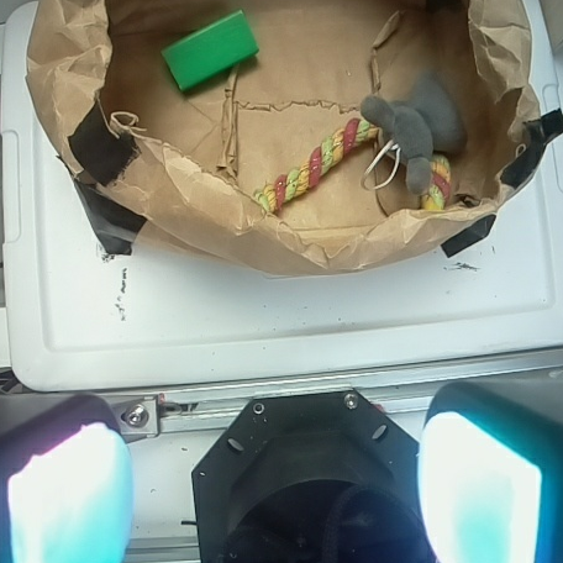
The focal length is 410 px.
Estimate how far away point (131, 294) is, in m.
0.28
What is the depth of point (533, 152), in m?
0.15
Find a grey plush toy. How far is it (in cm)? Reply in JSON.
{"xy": [422, 125], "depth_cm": 23.6}
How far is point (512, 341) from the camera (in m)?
0.27
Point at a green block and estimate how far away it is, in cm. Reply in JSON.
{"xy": [206, 53], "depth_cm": 26.5}
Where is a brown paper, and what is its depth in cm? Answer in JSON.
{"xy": [341, 36], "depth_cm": 28.4}
